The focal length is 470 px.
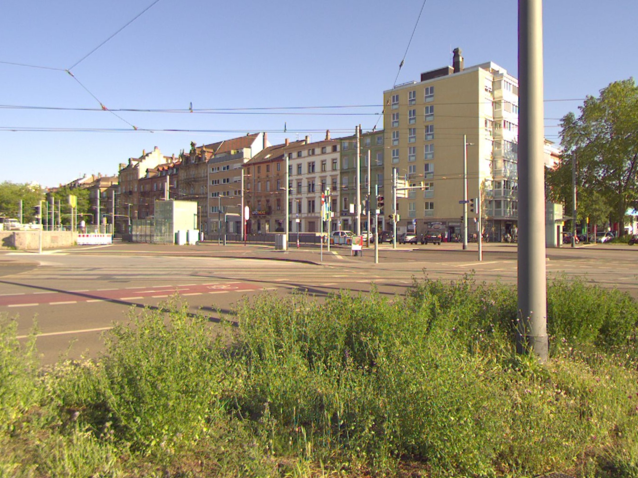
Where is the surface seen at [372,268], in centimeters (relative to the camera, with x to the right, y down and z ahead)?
(193, 105, 1727)

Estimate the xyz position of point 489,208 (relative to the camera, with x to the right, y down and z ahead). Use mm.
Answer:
(24211, -4187, 67039)

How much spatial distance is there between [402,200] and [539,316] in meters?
66.4

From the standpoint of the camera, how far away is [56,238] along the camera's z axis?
39.4 meters

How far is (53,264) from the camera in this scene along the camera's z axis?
1853cm

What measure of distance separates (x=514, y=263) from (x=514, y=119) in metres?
1.52

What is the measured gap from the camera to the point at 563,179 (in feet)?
205

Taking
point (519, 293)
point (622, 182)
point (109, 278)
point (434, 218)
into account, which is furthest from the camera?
point (434, 218)

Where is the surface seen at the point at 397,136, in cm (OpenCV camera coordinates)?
(1210, -1515, 7195)

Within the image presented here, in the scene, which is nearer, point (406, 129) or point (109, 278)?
point (109, 278)

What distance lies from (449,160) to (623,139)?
20342 mm

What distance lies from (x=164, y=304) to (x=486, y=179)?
212 ft

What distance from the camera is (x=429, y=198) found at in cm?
6891

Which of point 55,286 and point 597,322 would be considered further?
point 55,286

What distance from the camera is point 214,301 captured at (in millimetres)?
9623

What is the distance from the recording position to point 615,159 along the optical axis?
187 feet

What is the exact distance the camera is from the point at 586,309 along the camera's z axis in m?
6.18

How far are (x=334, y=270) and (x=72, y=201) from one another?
34.1 meters

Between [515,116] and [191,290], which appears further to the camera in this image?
[191,290]

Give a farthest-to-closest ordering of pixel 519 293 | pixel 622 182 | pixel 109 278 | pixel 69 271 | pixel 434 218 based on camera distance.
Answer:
pixel 434 218, pixel 622 182, pixel 69 271, pixel 109 278, pixel 519 293

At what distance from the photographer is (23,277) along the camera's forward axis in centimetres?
1380

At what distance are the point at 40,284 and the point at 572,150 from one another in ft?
223

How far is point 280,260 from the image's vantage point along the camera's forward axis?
2093cm
